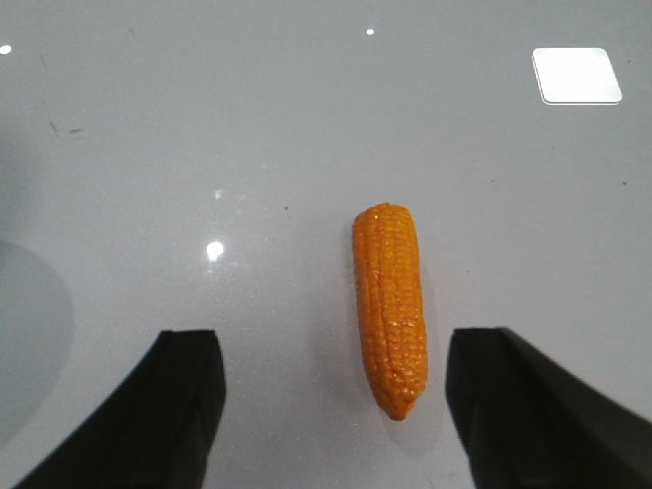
- How wide should I open the fingers to get around the corn in centimeters?
- 3.9 cm
- Quick question, how long is the corn in centimeters?
- 13.4 cm
